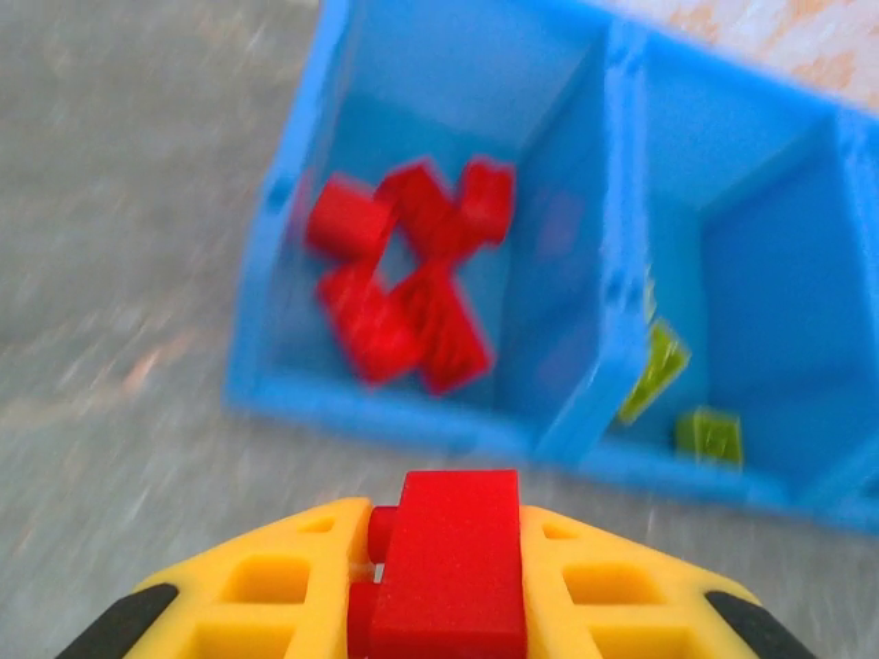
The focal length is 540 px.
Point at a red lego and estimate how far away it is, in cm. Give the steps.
Location: (371, 321)
Endpoints: (342, 267), (396, 375)
Size in the image = √((396 - 342)² + (375 - 267)²) = 121 px
Real size ≈ 6.6 cm
Depth = focal length · real size / size in the image = 540 · 6.6 / 121 = 29.5 cm
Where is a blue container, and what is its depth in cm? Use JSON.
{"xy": [532, 85], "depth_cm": 32.6}
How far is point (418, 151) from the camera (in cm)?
35.6
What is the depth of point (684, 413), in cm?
33.3
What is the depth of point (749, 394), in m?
0.330
